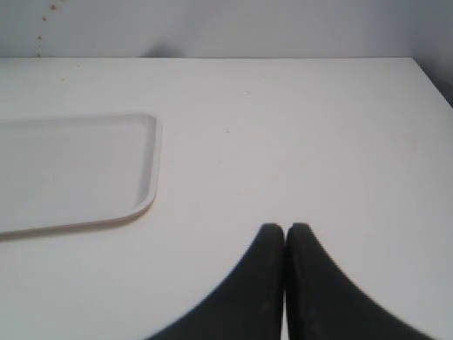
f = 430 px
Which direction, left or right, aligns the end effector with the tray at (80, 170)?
left
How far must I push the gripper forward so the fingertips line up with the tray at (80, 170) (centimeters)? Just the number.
31.6
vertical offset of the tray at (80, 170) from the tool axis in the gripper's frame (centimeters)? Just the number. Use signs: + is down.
9.6
